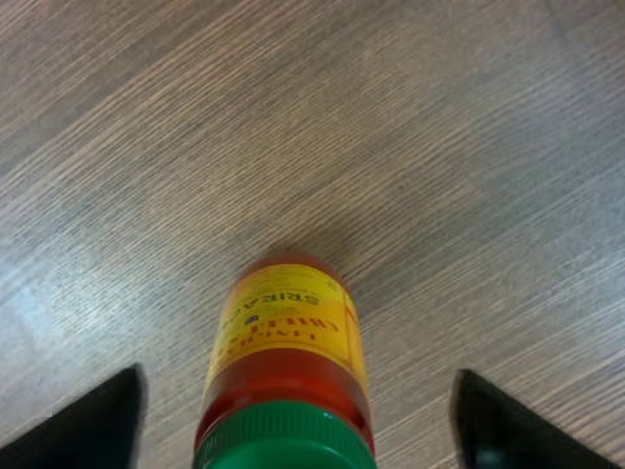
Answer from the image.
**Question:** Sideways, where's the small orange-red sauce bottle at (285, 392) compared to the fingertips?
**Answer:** 0.3 cm left

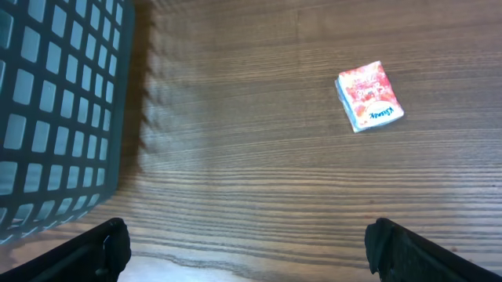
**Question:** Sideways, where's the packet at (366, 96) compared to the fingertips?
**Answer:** 13.6 cm right

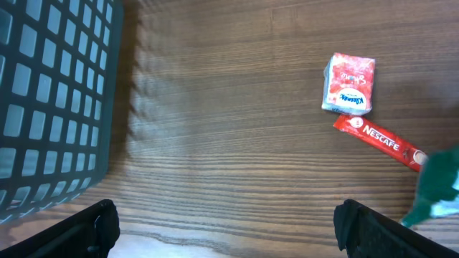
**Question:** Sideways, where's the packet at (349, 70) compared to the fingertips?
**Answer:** 15.6 cm right

